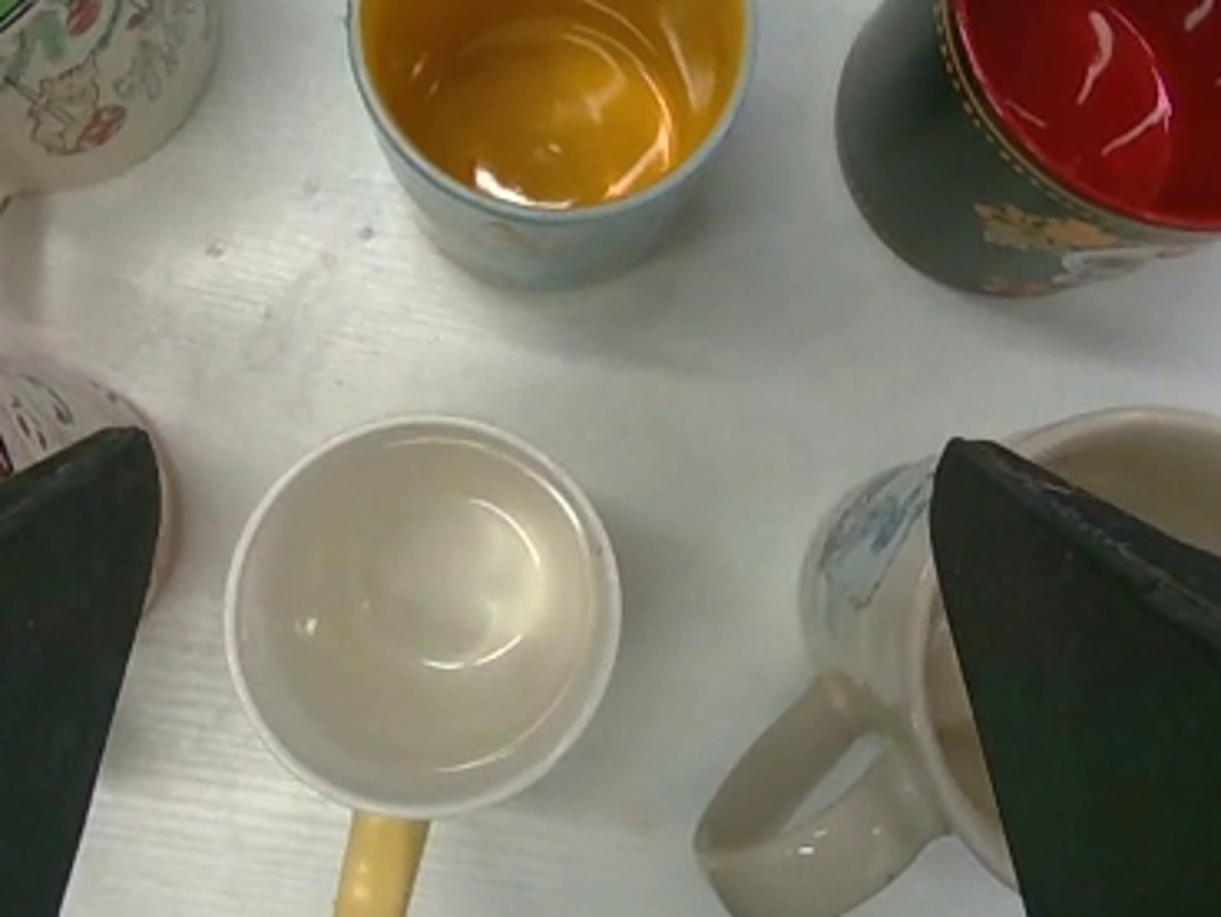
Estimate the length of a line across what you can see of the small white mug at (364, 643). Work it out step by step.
True span ≈ 7.6 cm
Edge pixels: (241, 541), (531, 783)
Span in the image = √((531 - 241)² + (783 - 541)²) = 378 px
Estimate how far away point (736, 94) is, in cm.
26.5
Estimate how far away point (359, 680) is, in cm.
30.1
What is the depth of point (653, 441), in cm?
36.9
